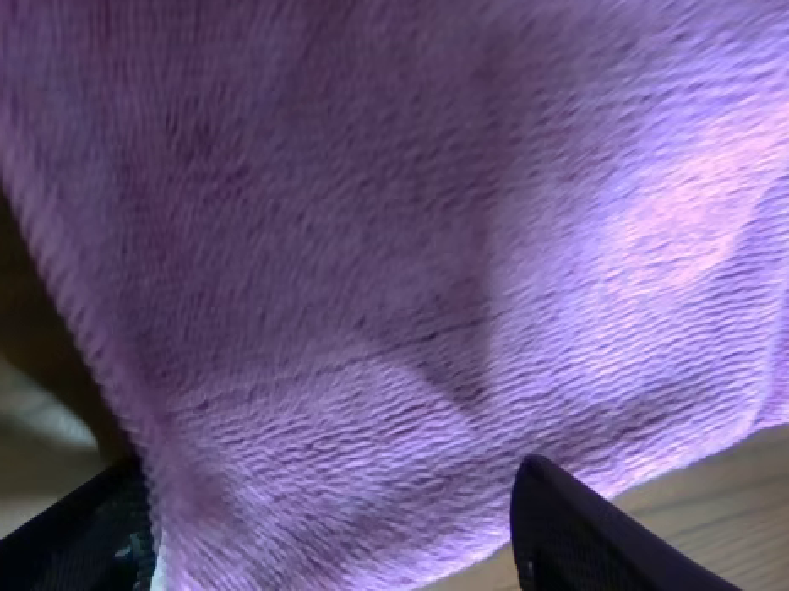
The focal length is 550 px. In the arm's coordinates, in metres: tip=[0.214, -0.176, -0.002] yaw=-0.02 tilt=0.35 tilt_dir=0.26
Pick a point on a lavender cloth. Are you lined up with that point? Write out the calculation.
Lavender cloth: pixel (446, 222)
Spot straight below the gripper: (312, 450)
Offset right in the picture ~ 0.024 m
Offset up in the picture ~ 0.042 m
Picture right, in the arm's axes = (cos(yaw), sin(yaw)) = (cos(-0.02), sin(-0.02)) = (1.000, -0.020)
Picture up, in the arm's axes = (-sin(yaw), cos(yaw)) = (0.020, 1.000)
Move = offset right * picture right + offset up * picture up = 0.024 * (1.000, -0.020) + 0.042 * (0.020, 1.000) = (0.025, 0.042) m
Target = tip + move = (0.214, -0.176) + (0.025, 0.042) = (0.239, -0.134) m
Distance to move = sqrt(0.025**2 + 0.042**2) = 0.049 m
Lined up (within 0.02 m)? 0.049 >= 0.02, so no
